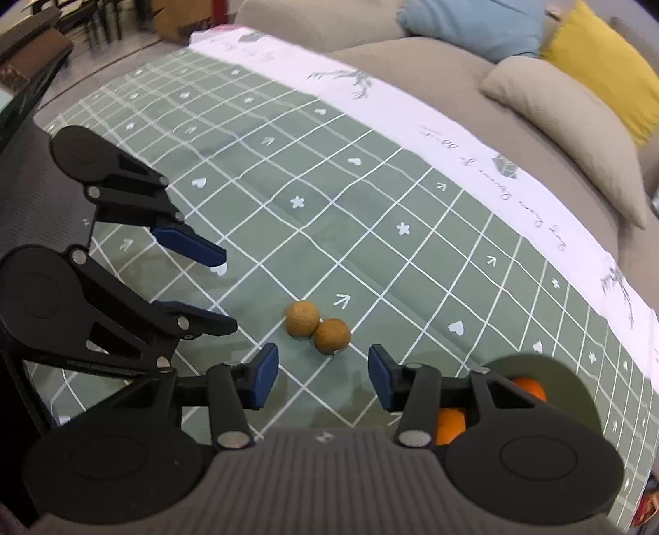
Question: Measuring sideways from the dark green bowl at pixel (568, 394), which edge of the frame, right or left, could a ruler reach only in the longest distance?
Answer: left

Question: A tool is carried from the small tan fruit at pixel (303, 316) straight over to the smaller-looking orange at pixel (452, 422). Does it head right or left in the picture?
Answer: right

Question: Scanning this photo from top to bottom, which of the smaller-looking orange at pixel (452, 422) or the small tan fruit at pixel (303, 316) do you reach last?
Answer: the smaller-looking orange

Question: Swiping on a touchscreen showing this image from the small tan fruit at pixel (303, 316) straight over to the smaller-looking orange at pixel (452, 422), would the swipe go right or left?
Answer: right

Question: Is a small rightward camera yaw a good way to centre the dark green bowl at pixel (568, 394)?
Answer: yes

